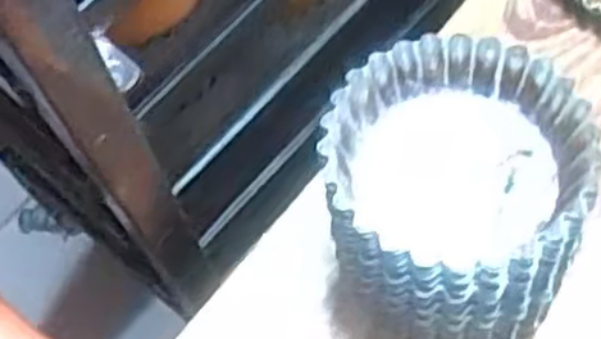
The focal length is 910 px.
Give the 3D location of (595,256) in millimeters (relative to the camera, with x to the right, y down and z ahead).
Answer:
(152, 44, 468)

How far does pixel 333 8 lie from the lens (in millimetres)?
573

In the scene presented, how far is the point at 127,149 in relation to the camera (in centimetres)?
37.9

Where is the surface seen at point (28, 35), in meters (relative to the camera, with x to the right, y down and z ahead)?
(-0.087, -0.043, 0.290)

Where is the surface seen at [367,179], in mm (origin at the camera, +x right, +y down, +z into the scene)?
(32, 4, 443)

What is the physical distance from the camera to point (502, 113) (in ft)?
1.368

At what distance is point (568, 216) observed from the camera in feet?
1.034

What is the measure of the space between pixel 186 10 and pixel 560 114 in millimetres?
205

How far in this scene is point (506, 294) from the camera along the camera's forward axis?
1.110 feet

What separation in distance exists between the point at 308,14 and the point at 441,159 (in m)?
0.167

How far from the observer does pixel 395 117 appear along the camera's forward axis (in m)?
0.422

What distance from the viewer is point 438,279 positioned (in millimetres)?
324

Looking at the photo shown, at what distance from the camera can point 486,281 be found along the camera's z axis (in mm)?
320

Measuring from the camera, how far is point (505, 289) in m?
0.333
